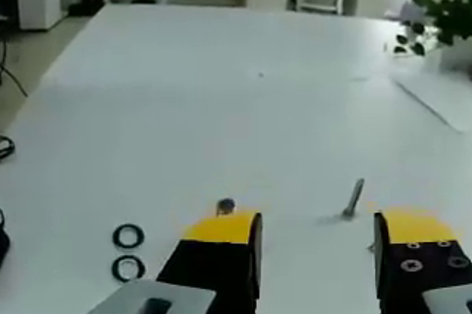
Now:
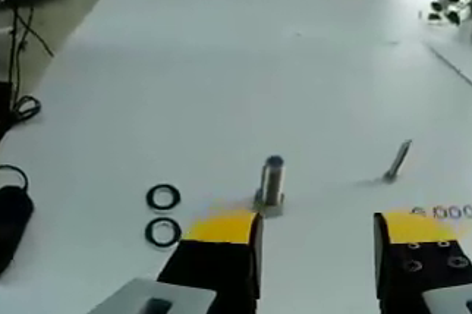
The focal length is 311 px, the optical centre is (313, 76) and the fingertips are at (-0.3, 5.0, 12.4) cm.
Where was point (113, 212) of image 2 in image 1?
[84, 248]
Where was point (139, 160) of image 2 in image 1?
[107, 200]
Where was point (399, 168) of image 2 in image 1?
[356, 205]
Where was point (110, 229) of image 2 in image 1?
[80, 265]
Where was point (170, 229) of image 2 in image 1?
[134, 266]
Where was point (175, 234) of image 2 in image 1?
[139, 270]
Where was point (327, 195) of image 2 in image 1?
[287, 233]
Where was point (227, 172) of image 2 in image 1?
[189, 212]
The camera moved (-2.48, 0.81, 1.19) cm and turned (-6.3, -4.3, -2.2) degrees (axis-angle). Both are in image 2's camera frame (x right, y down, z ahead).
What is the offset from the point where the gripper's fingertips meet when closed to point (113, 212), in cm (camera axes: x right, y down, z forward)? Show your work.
In image 1: (84, 248)
Lens distortion: too large to triangulate
Depth ≈ 23.8 cm
Right of the camera ≈ -19.7 cm
Down from the camera ≈ 13.3 cm
From the fingertips = (right, down, depth) - fingertips = (-19.7, 13.3, 23.8) - (-0.3, 5.0, 12.4) = (-19.4, 8.3, 11.4) cm
Would the fingertips close on that exact spot? no
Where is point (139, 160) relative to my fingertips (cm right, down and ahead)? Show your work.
In image 1: (107, 200)
Lens distortion: too large to triangulate
Depth ≈ 30.1 cm
Right of the camera ≈ -19.5 cm
Down from the camera ≈ 9.4 cm
From the fingertips = (right, down, depth) - fingertips = (-19.5, 9.4, 30.1) - (-0.3, 5.0, 12.4) = (-19.2, 4.4, 17.7) cm
Would the fingertips close on that exact spot? no
